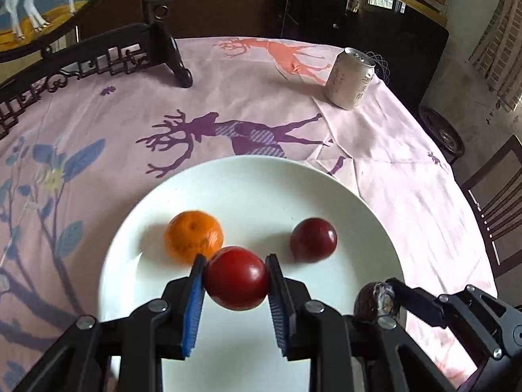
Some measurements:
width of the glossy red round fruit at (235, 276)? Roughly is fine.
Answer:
3 centimeters
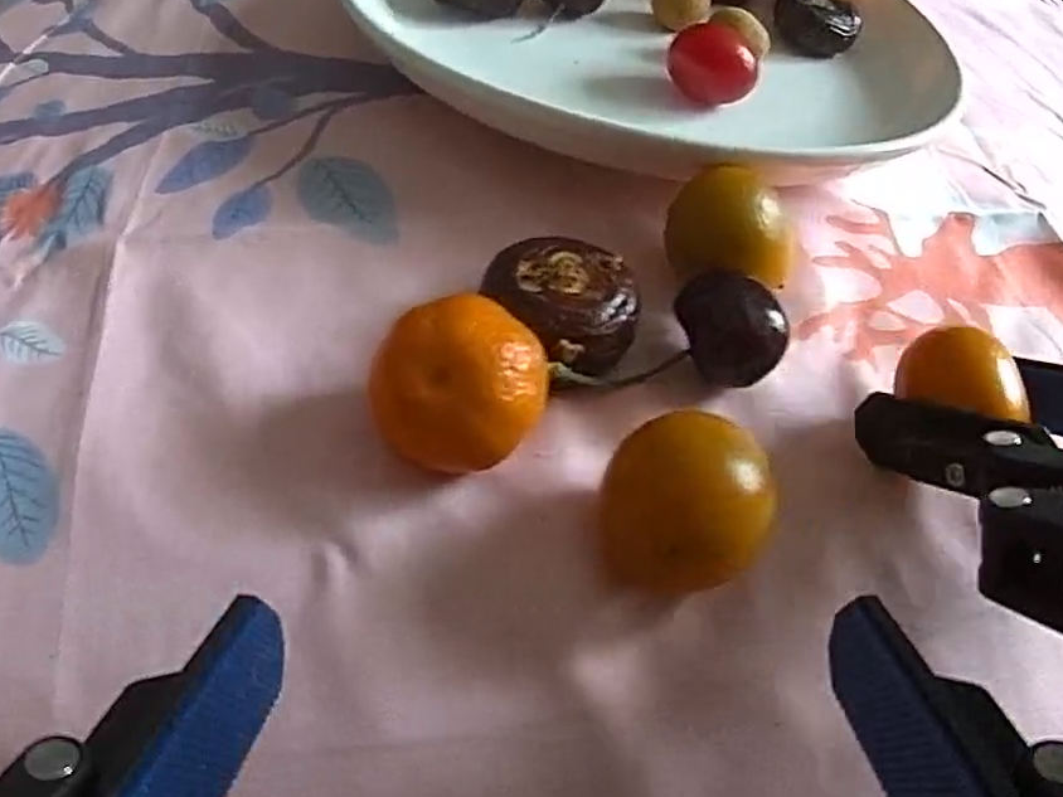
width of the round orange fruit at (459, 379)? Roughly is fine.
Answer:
4 centimeters
